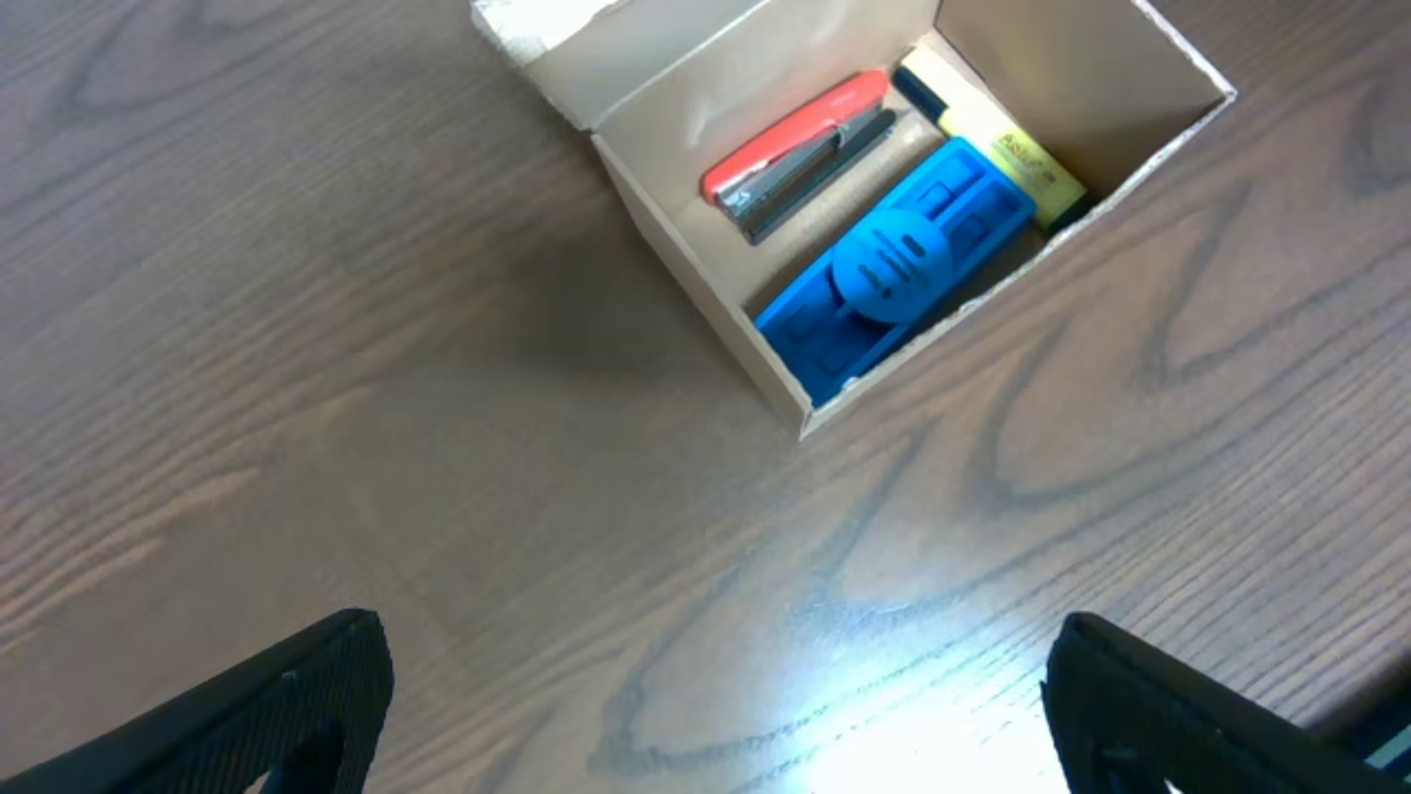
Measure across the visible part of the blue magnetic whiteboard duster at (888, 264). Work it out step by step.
Physical size ≈ 5.1 cm
Edges: (854, 228), (930, 310)
Size in pixels = sqrt((930 - 854)^2 + (310 - 228)^2) = 112 px
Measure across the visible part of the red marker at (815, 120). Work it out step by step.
Physical size ≈ 10.6 cm
Edges: (702, 189), (887, 77)
Size in pixels = sqrt((887 - 702)^2 + (189 - 77)^2) = 216 px
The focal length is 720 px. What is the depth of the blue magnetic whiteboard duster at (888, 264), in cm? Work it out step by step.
Depth = focal length * physical size / size in pixels = 720 * 5.1 / 112 = 32.8 cm
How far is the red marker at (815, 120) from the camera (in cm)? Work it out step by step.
Depth = focal length * physical size / size in pixels = 720 * 10.6 / 216 = 35.3 cm
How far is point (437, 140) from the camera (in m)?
0.384
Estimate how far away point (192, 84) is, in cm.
40.5
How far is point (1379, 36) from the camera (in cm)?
34.8
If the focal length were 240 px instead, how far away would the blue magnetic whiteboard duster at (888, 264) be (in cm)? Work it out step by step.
Depth = focal length * physical size / size in pixels = 240 * 5.1 / 112 = 10.9 cm
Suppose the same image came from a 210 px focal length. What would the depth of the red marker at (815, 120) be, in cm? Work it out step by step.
Depth = focal length * physical size / size in pixels = 210 * 10.6 / 216 = 10.3 cm
